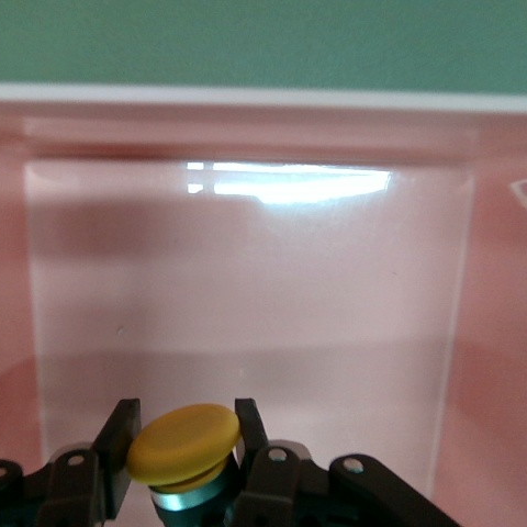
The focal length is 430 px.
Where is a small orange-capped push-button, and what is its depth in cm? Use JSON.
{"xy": [186, 445], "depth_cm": 13.0}
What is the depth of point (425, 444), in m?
0.23
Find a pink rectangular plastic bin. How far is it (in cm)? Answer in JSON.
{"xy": [337, 258], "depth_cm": 21.1}
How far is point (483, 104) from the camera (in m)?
0.10
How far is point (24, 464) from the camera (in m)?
0.22
